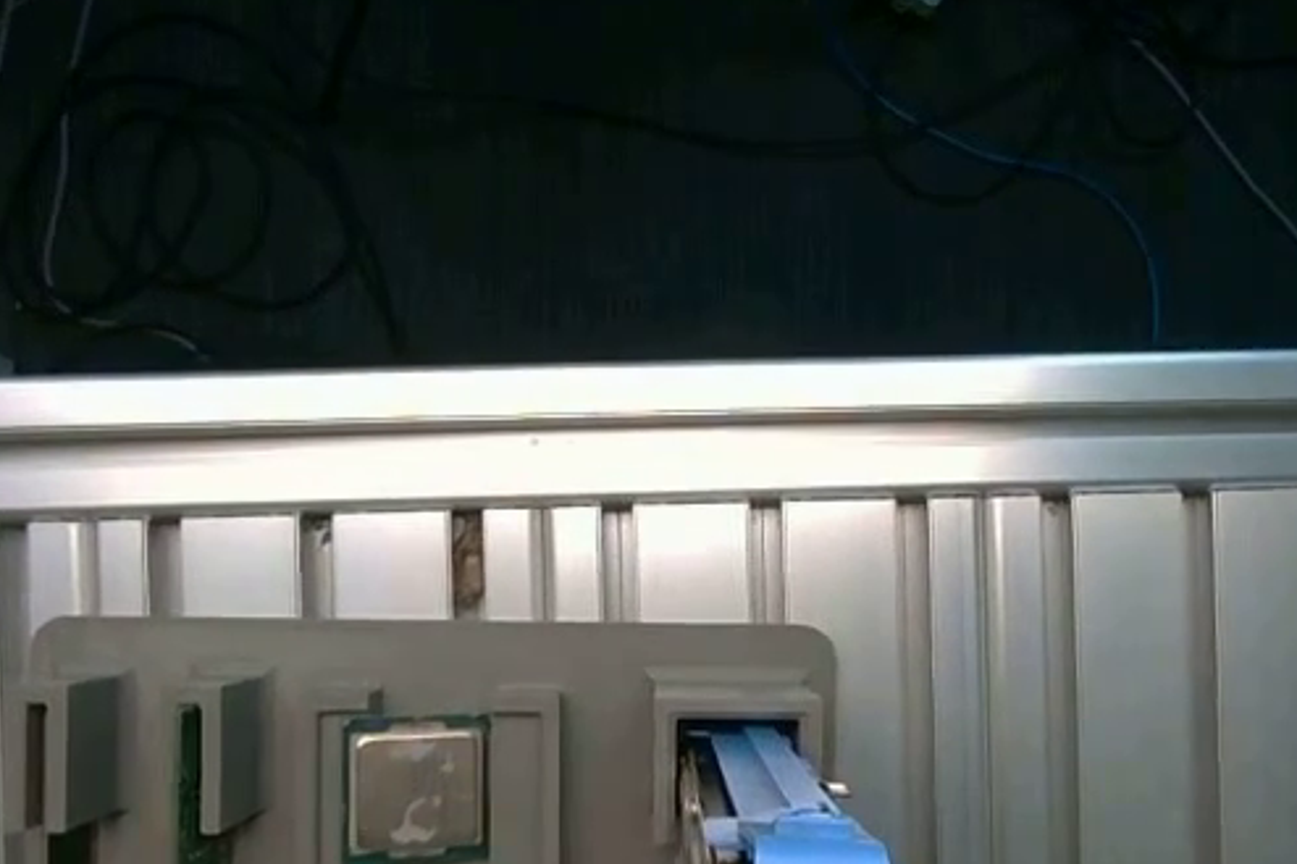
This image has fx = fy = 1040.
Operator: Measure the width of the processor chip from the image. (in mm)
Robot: 32 mm
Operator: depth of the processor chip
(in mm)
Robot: 259 mm
